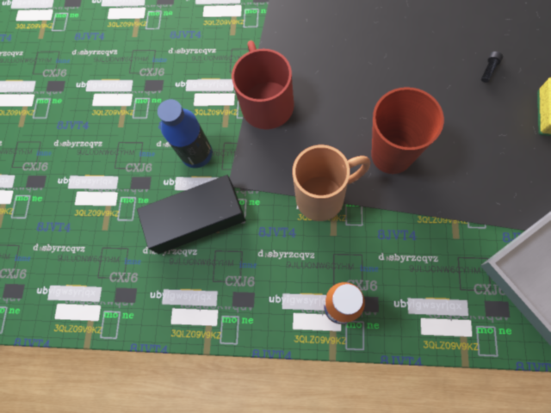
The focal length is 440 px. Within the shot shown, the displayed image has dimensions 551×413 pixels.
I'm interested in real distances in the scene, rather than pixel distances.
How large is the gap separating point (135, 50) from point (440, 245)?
565 millimetres

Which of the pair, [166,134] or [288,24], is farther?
[288,24]

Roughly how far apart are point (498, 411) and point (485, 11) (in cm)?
108.5

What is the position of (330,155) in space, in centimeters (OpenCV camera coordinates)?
(6.8, -6.4, 55.3)

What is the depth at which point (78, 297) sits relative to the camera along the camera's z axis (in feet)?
2.035

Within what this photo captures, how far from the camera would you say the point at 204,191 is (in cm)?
60.1

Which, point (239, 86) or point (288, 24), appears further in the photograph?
point (288, 24)

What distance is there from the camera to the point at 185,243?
2.040 feet

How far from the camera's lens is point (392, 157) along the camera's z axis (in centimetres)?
56.2

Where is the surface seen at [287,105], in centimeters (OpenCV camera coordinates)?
(1.7, -14.4, 63.1)

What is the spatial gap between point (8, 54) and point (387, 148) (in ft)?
2.137

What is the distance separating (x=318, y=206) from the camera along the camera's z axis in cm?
55.0

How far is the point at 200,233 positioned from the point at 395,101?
1.018 feet

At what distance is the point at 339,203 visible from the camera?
575 millimetres

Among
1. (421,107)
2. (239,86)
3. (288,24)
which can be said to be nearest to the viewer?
(421,107)

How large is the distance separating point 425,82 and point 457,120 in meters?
0.077

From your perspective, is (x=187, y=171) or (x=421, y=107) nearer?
(x=421, y=107)

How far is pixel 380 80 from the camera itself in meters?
0.676

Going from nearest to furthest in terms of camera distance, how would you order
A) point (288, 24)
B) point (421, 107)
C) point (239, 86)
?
point (421, 107), point (239, 86), point (288, 24)

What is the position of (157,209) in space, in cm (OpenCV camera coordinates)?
(-15.9, 0.4, 59.9)

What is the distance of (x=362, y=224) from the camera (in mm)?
616

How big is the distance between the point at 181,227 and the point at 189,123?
13.7cm

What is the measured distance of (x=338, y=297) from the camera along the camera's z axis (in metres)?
0.460
